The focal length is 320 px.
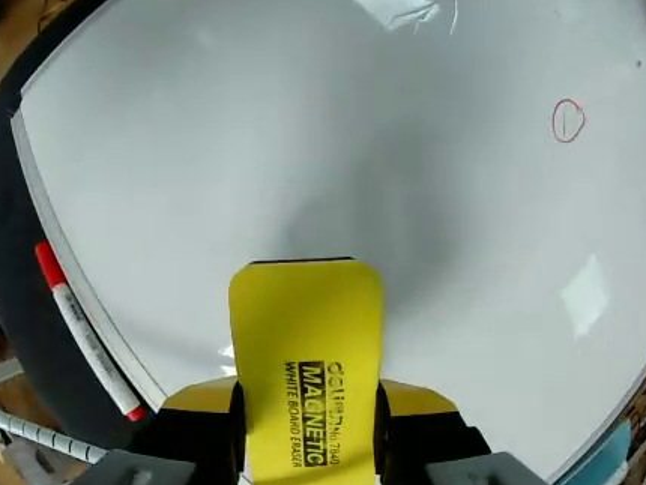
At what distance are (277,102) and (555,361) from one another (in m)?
0.251

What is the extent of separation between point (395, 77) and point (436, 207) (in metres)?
0.081

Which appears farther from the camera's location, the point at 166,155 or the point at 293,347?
the point at 166,155

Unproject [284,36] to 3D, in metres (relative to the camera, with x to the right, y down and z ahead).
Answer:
(-0.023, -0.129, 0.167)

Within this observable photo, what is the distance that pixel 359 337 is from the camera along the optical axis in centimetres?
9.1

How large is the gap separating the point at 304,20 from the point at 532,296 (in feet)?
0.750

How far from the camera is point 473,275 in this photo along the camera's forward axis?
16.8 centimetres

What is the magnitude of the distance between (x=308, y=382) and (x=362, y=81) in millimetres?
159

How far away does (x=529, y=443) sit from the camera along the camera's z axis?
16.9 cm

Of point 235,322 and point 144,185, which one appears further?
point 144,185

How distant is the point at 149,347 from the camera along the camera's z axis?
0.545 ft

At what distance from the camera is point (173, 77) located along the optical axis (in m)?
0.167

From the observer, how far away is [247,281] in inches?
3.61

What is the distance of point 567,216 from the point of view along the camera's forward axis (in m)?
0.169

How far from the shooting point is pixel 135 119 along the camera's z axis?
6.55 inches

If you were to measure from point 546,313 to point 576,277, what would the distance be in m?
0.037

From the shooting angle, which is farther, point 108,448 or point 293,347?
point 108,448

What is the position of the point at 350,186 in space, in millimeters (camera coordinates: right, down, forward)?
(15, -30, 167)

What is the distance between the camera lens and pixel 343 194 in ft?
0.549

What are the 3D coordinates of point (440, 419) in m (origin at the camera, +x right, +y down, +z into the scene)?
(0.033, 0.048, 0.073)

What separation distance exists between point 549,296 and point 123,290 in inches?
10.72
